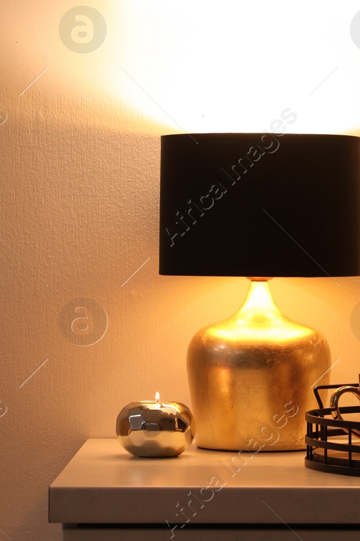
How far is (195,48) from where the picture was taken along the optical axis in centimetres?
181

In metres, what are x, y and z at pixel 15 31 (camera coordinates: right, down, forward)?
(-0.30, -0.44, 1.82)

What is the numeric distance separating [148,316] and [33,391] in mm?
245

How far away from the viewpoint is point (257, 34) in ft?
5.90

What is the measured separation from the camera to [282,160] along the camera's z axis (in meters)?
1.53

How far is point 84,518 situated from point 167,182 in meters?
0.54

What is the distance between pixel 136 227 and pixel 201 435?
1.32 feet

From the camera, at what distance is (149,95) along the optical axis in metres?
1.82

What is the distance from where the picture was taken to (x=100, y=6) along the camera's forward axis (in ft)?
5.95

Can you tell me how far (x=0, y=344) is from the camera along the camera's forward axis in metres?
1.85

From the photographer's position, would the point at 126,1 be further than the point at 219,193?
Yes

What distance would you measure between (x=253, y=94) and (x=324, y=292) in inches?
14.9

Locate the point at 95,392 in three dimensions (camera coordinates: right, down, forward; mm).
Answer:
(-150, 215, 1846)

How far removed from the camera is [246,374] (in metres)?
1.59

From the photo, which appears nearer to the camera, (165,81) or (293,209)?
(293,209)

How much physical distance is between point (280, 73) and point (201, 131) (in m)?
0.18

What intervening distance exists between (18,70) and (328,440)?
0.86 meters

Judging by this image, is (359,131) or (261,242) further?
(359,131)

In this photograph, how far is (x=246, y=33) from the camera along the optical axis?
180cm

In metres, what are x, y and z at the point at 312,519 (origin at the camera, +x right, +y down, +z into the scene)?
(0.17, 0.32, 1.32)

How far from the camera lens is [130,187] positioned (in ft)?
6.00
